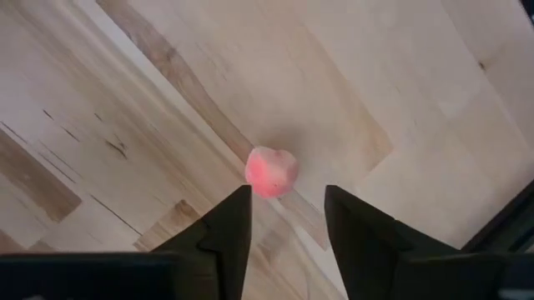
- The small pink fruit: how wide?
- Around 30 mm
